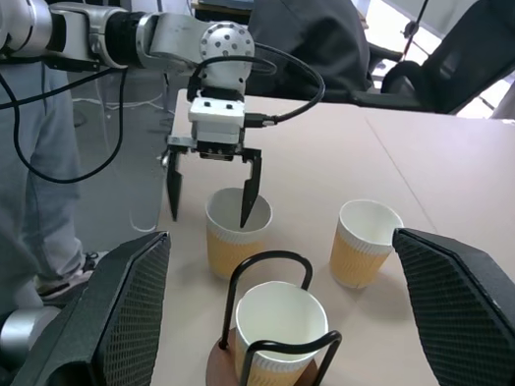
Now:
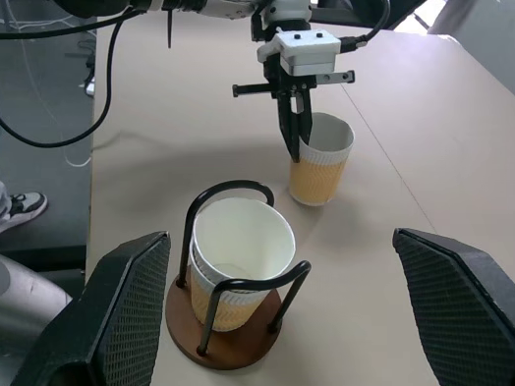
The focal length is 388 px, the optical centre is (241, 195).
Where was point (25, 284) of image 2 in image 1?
hidden
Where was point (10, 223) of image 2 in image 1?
[81, 278]
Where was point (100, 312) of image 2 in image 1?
on the gripper
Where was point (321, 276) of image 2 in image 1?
[360, 354]
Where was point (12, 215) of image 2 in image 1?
[84, 271]
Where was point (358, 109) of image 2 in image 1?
[411, 190]
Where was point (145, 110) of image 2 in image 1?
[207, 183]
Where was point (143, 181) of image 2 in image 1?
[198, 247]
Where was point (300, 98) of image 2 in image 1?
moved
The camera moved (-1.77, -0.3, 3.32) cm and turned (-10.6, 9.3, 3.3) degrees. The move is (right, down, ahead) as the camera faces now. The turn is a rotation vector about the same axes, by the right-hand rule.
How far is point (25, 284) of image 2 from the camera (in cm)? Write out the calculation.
In image 1: hidden, so can't triangulate
Depth by eye ≈ 47.0 cm
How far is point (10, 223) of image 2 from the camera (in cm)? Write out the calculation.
In image 1: (81, 278)
Lens distortion: small
With the camera's turn undone = (81, 278) rotated by (10.6, -9.3, -3.3) degrees = (10, 220)
Shift in y = 220 − 223 = -3 px, too small to triangulate
Depth by eye ≈ 114.6 cm
